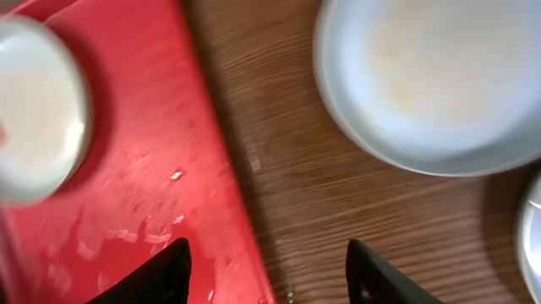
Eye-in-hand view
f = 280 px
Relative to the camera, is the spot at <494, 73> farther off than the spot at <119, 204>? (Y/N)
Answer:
N
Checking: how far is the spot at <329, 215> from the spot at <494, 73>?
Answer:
0.163 metres
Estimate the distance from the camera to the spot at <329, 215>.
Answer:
0.232 metres
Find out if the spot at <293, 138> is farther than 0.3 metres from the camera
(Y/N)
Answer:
N
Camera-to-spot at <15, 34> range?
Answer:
0.285 metres
